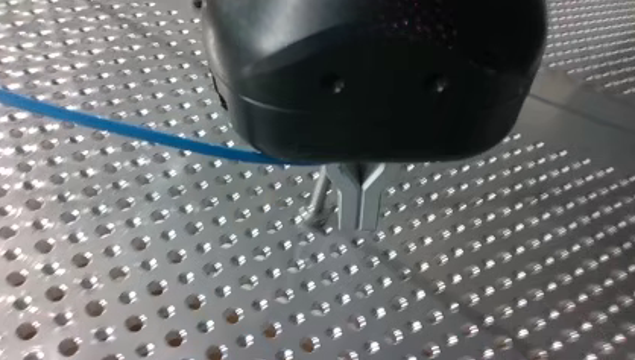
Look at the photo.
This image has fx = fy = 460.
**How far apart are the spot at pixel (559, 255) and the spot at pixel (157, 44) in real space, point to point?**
12.8 inches

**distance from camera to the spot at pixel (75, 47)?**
13.2 inches

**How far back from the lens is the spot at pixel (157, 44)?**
14.2 inches

